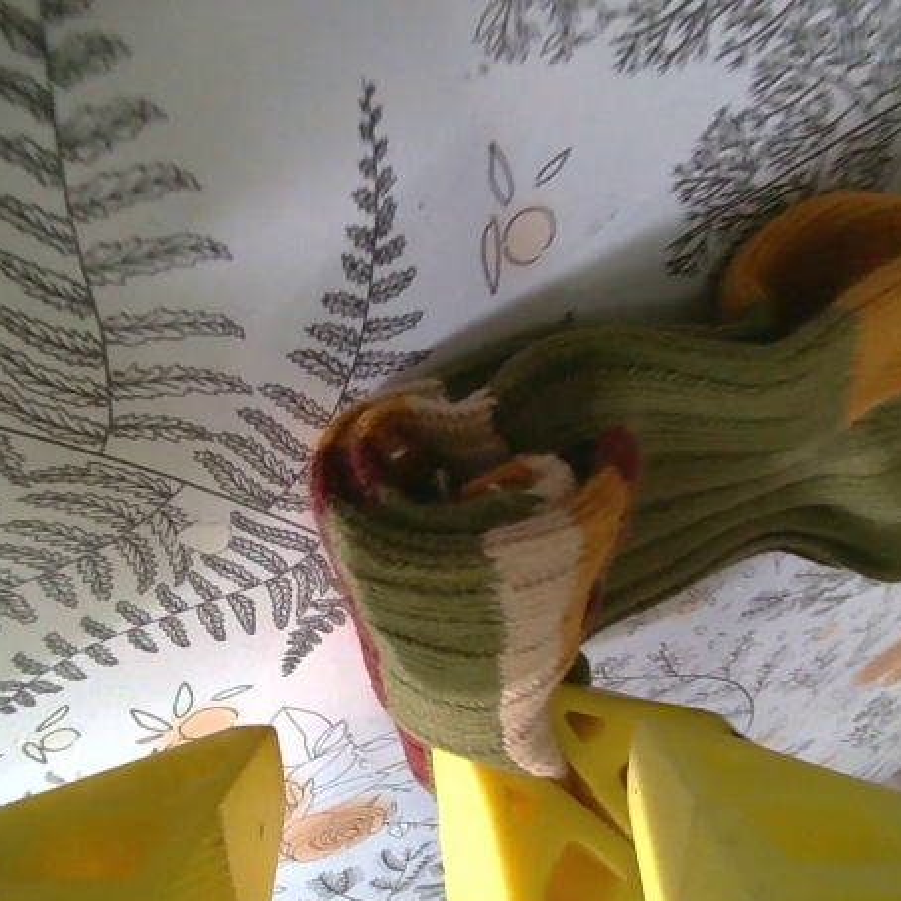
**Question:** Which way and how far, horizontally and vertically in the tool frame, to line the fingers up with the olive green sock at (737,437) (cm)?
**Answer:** right 4.1, then up 2.8

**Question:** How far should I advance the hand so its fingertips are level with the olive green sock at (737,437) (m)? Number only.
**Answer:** 0.035

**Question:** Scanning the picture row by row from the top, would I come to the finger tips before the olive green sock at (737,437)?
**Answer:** no

